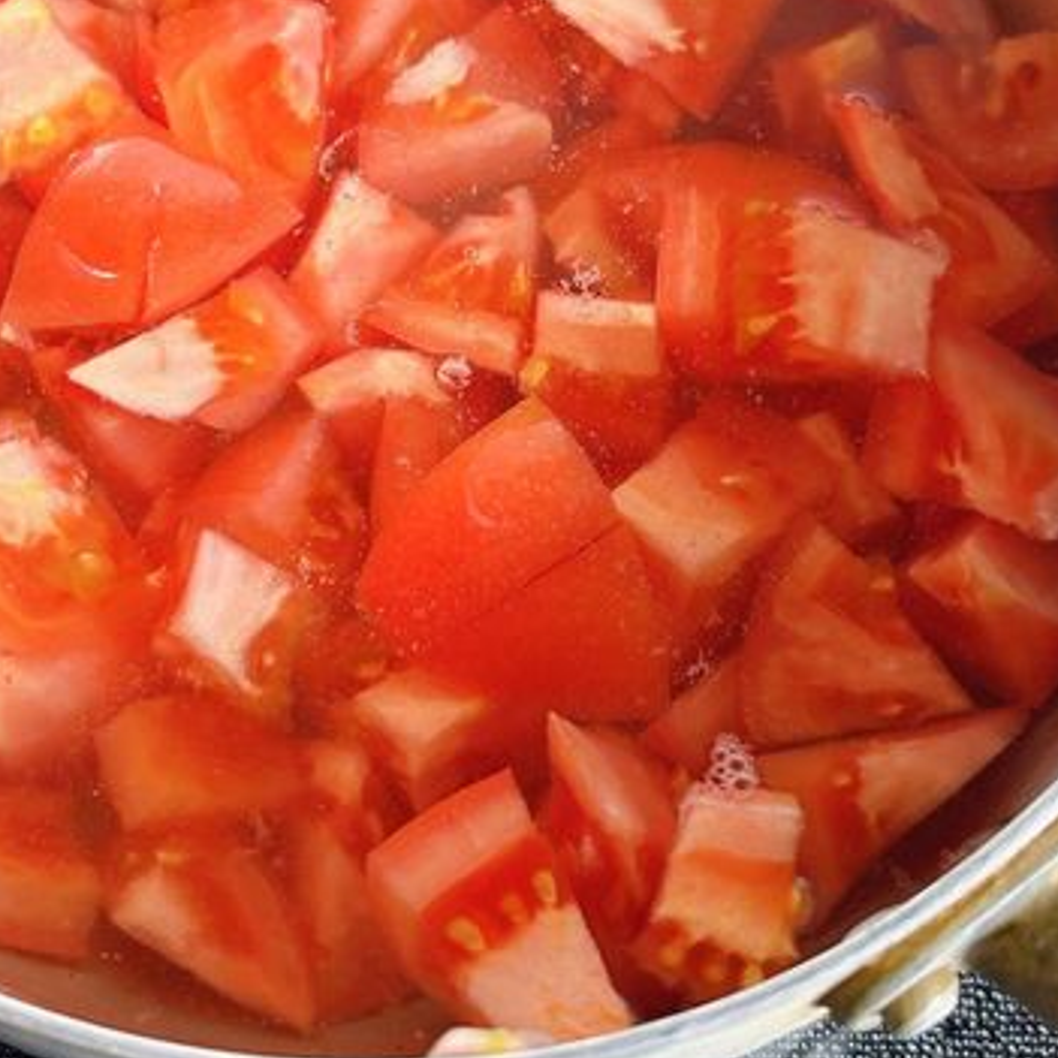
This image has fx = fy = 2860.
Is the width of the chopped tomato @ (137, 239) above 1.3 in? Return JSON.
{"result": false}
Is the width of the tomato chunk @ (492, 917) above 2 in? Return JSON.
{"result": false}
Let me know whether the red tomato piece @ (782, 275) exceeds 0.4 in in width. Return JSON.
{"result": true}
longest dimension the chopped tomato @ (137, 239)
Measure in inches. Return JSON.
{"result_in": 1.3}
